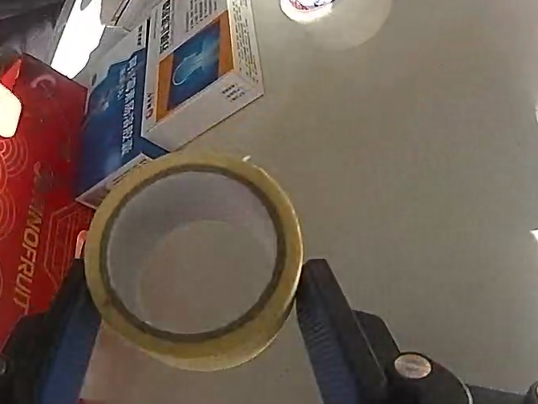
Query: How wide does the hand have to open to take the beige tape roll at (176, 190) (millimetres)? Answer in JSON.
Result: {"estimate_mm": 47}
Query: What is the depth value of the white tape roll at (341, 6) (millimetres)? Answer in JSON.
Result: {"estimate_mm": 225}
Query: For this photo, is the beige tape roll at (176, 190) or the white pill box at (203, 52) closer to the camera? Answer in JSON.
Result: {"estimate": "beige tape roll"}
